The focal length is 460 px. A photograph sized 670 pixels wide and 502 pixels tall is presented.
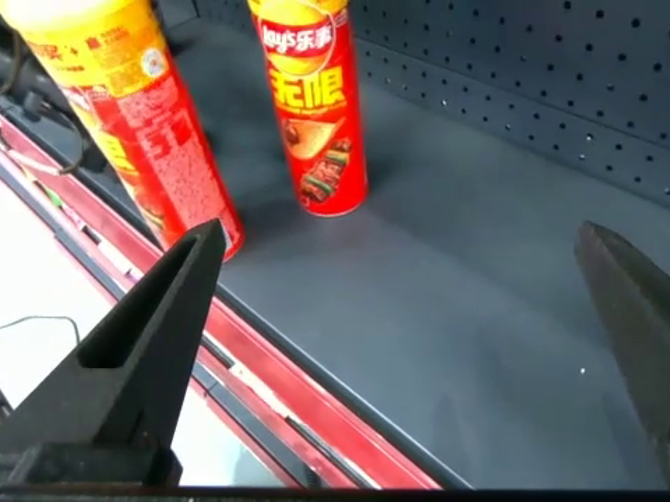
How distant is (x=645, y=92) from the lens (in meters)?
0.33

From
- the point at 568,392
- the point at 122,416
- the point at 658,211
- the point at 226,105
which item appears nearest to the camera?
the point at 122,416

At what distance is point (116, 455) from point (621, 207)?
41.2 cm

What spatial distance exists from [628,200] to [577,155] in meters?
0.06

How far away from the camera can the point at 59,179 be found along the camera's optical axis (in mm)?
486

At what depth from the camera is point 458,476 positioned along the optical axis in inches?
10.16

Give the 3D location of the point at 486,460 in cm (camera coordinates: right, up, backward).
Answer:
(8.8, -12.3, -26.1)

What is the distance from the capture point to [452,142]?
0.44 meters

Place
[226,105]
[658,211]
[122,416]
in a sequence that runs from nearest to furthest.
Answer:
[122,416] → [658,211] → [226,105]

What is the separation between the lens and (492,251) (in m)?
0.35

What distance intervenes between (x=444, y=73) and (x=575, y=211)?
0.18m

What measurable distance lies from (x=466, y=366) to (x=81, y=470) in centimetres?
26.8

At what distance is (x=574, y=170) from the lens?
1.315ft

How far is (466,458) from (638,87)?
0.953ft

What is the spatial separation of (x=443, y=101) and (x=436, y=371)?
0.938ft

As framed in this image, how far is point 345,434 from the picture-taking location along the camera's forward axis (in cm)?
29.6

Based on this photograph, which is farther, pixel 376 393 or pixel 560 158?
pixel 560 158

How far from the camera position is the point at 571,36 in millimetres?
337

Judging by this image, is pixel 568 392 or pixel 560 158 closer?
pixel 568 392

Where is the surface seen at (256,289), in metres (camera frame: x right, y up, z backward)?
(-0.061, -0.030, -0.356)

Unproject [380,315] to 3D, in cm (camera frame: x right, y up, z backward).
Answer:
(3.3, -4.7, -33.0)

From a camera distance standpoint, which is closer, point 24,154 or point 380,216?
point 380,216

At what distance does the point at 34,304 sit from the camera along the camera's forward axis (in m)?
1.41
